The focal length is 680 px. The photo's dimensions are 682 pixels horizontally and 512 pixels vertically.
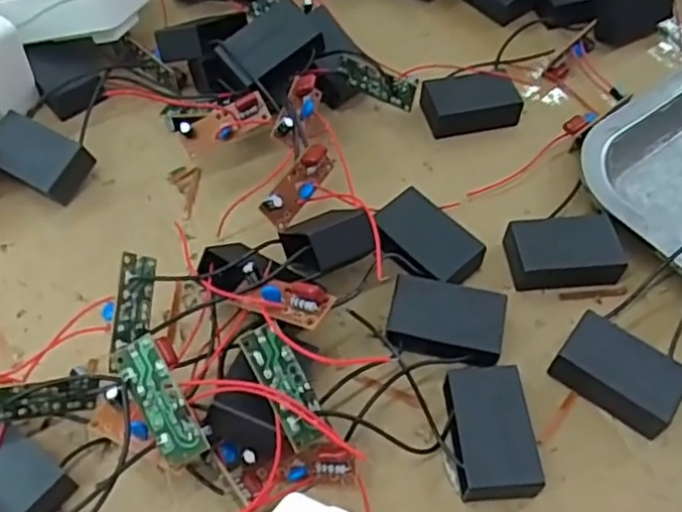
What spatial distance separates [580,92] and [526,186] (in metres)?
0.07

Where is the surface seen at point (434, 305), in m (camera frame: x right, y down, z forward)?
(0.040, 0.021, 0.286)

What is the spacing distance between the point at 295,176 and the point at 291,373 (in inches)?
4.03

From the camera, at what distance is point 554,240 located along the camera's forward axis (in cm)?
31.7

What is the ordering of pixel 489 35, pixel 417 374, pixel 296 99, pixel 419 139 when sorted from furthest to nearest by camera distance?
pixel 489 35 → pixel 419 139 → pixel 296 99 → pixel 417 374

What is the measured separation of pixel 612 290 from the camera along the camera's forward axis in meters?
0.31

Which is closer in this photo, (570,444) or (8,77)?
(570,444)

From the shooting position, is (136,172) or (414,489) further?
(136,172)

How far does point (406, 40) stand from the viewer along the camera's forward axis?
40.6 cm

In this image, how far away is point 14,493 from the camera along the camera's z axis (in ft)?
0.78

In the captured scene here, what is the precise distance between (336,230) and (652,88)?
209 mm

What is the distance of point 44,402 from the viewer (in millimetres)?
257

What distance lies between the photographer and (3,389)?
245 millimetres

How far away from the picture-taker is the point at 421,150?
360mm

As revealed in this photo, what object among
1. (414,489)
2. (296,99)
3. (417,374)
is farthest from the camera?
(296,99)

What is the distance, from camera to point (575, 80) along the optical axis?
379 mm

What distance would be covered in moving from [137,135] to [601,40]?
27.8 cm

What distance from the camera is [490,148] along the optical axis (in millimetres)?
361

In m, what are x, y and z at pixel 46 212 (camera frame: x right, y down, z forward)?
(-0.144, -0.021, 0.331)

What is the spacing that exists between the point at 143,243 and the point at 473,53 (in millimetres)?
221

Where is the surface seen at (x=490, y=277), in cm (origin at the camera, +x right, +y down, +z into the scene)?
(6.9, 1.0, 31.3)

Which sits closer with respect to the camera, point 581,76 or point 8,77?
point 8,77

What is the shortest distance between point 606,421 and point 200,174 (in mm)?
222
